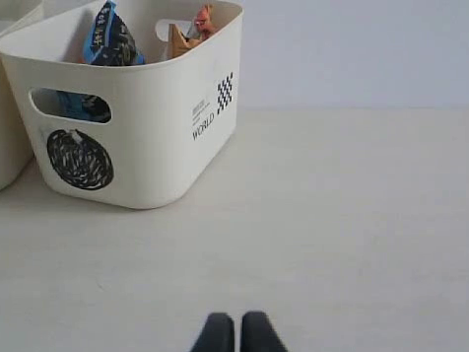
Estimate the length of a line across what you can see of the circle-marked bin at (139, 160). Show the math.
Actual span ≈ 23.0 cm
Edge pixels: (18, 104), (235, 104)
Span in the image = 235 − 18 = 217 px
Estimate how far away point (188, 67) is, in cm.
40.9
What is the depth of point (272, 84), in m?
0.648
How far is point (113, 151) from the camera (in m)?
0.425
